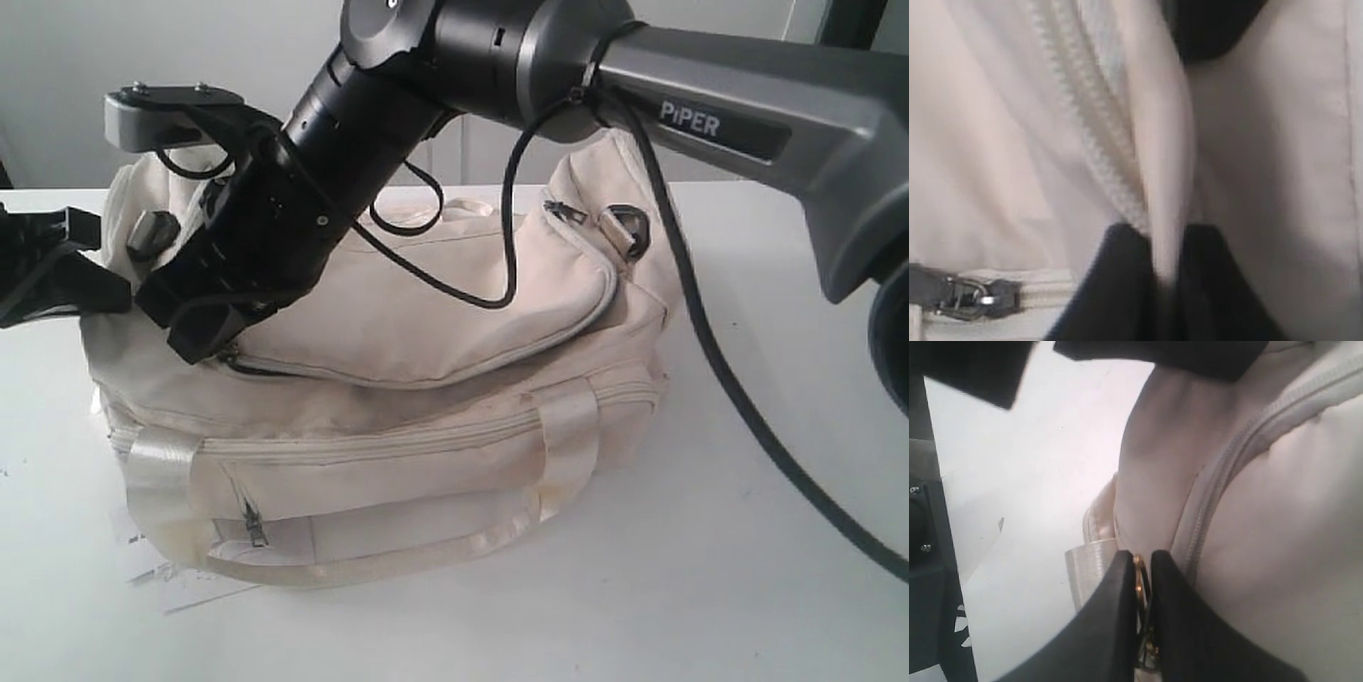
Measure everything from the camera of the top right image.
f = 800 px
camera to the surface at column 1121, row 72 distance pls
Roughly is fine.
11 cm
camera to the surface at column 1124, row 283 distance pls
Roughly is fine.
10 cm
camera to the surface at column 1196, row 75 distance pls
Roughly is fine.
14 cm
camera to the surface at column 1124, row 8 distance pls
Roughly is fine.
11 cm
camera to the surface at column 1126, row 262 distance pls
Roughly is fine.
10 cm
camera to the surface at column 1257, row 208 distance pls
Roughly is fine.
14 cm
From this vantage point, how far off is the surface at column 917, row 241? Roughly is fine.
21 cm
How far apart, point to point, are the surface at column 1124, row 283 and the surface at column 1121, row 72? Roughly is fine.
3 cm
